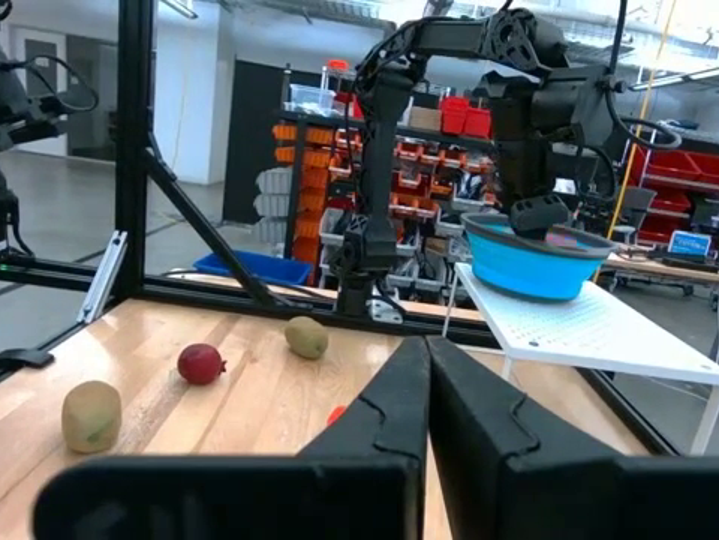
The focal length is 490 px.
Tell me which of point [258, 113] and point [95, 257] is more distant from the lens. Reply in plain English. Of point [258, 113] and point [95, 257], the one farther from the camera is point [258, 113].
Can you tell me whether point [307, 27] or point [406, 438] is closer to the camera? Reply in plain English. Between point [307, 27] and point [406, 438], the one more in the foreground is point [406, 438].
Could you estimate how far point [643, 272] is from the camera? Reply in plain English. The scene depth at point [643, 272] is 7.2 feet.
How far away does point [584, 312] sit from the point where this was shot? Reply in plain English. Point [584, 312] sits 1.9 feet from the camera.
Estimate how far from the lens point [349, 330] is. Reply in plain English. The distance between the lens and point [349, 330] is 2.5 feet.
